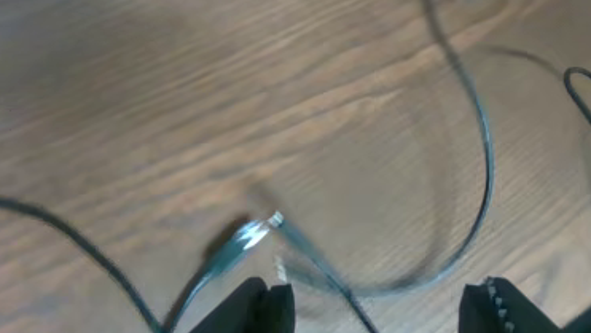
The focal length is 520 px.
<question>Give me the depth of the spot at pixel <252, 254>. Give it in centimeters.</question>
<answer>35.9</answer>
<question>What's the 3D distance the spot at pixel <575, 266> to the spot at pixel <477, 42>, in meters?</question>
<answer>0.206</answer>
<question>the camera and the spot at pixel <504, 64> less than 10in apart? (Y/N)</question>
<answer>N</answer>
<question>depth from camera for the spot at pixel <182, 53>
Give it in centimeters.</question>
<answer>38.1</answer>
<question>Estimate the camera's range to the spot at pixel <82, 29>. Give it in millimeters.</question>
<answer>374</answer>
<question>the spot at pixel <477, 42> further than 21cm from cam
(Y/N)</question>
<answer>Y</answer>
